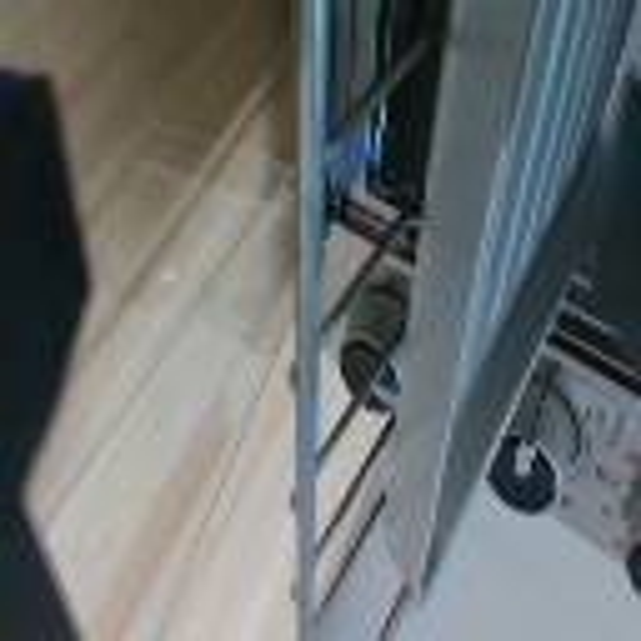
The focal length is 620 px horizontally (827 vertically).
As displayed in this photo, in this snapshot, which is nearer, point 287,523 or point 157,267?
point 157,267

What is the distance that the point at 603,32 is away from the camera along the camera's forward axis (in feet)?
0.646

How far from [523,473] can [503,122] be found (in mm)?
190

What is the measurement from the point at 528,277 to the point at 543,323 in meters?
0.015

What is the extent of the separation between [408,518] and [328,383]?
268 mm

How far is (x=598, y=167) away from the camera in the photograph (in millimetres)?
263

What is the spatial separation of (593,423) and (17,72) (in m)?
0.225

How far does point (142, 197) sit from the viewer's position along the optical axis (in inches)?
7.34

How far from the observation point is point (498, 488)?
0.264 meters

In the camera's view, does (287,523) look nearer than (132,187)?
No

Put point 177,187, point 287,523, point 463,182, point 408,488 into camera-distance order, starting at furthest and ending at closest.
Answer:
1. point 287,523
2. point 177,187
3. point 408,488
4. point 463,182

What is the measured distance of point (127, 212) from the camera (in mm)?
182

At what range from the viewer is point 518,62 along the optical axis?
0.082 m

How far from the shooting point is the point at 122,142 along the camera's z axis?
173 millimetres

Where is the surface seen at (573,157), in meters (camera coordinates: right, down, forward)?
(0.093, -0.044, 0.229)

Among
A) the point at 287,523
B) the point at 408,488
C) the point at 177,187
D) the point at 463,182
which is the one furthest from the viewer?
the point at 287,523

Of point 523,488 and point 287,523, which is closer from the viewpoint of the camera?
point 523,488

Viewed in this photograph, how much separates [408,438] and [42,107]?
0.330 ft

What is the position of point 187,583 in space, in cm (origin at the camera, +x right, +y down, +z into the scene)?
(-6.2, 9.2, 28.9)

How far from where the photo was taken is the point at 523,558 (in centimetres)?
64.8

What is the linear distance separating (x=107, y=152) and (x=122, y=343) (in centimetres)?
4.9

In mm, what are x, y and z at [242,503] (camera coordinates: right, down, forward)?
(-41, 73, 327)

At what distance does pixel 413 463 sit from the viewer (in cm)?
13.1
